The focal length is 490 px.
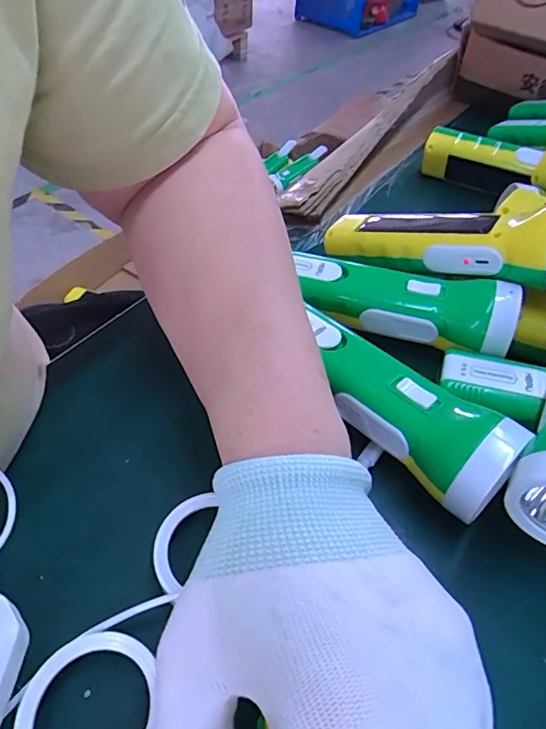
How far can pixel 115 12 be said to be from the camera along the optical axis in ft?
0.60

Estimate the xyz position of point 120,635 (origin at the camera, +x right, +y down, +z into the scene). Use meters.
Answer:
(-0.061, 0.108, 0.193)

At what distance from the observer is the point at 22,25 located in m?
0.16

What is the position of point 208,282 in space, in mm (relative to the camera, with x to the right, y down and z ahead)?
(-30, -38, 226)

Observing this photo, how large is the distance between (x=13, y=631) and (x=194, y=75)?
0.816ft

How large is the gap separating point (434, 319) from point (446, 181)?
242 mm

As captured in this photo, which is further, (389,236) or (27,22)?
(389,236)

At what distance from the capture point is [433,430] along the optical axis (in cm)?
23.5

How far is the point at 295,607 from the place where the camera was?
139 mm

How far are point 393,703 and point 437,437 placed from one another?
0.417 feet

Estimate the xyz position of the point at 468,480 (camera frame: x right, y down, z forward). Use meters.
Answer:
(0.089, 0.053, 0.222)

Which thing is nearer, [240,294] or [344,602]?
[344,602]

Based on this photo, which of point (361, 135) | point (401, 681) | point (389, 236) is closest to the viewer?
point (401, 681)

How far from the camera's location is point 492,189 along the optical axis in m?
0.43

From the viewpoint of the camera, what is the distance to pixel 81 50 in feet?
0.59

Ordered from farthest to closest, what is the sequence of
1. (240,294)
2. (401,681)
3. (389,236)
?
(389,236), (240,294), (401,681)

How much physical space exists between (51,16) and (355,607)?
21.3 centimetres

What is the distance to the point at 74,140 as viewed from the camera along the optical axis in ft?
0.68

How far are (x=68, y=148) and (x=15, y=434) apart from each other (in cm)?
14.2

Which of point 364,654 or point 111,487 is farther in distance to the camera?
point 111,487

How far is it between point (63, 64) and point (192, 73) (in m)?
0.07

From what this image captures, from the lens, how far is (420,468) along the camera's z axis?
9.26 inches

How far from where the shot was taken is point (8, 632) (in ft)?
0.60
